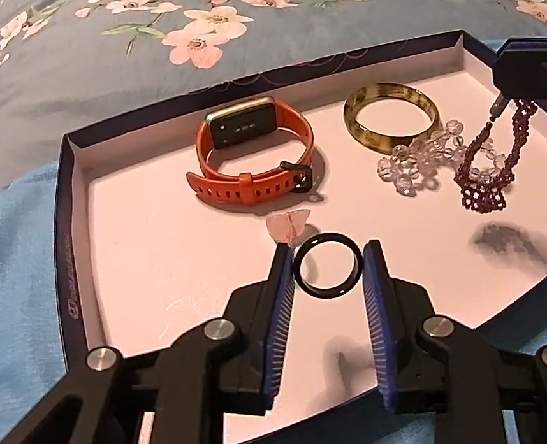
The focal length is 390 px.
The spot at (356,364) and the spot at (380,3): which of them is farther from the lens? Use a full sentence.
Of the spot at (356,364) and the spot at (380,3), the one with the larger depth is the spot at (380,3).
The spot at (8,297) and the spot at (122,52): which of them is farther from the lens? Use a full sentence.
Of the spot at (8,297) and the spot at (122,52), the one with the larger depth is the spot at (122,52).
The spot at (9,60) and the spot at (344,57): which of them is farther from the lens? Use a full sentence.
Of the spot at (9,60) and the spot at (344,57), the one with the larger depth is the spot at (9,60).
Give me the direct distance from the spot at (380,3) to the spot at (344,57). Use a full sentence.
The spot at (380,3) and the spot at (344,57) are 15.9 in apart.
